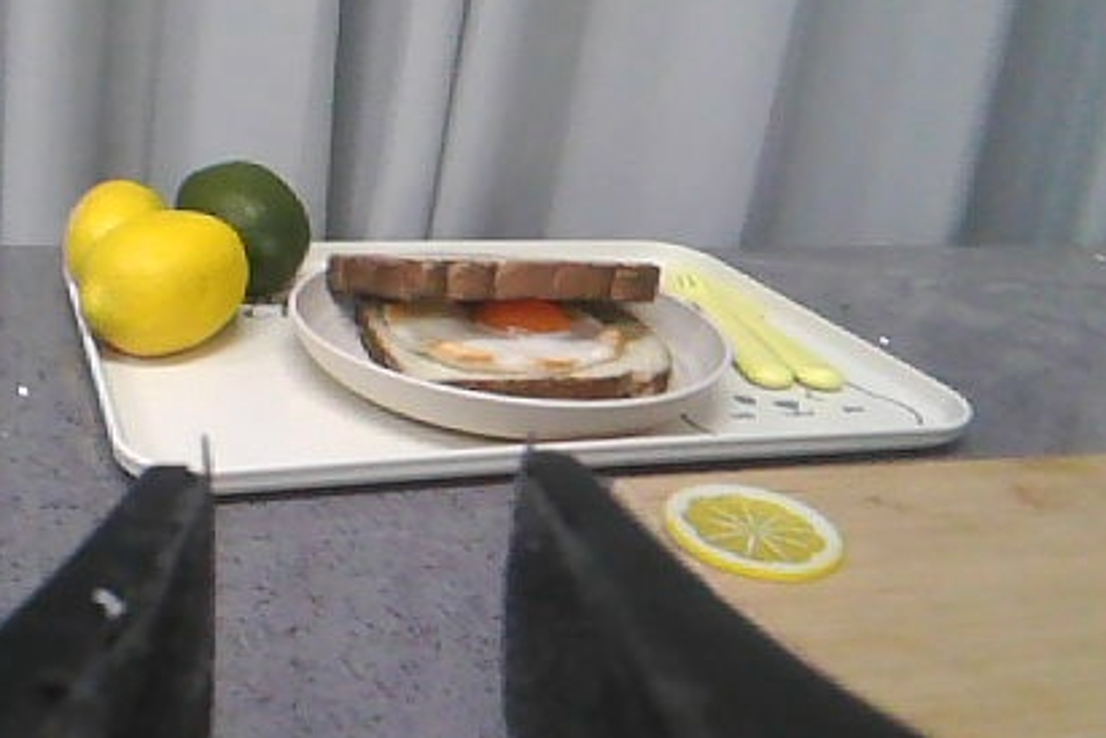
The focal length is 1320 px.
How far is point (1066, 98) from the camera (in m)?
0.940
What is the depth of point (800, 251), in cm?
84.1
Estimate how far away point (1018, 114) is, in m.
0.929
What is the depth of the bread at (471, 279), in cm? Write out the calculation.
Physical size ≈ 15.2 cm
Endpoints: (326, 276), (657, 283)
Apparent size = √((657 − 326)² + (283 − 276)²) = 331 px
Distance = focal length × physical size ÷ apparent size = 1320 × 15.2 ÷ 331 = 60.6 cm
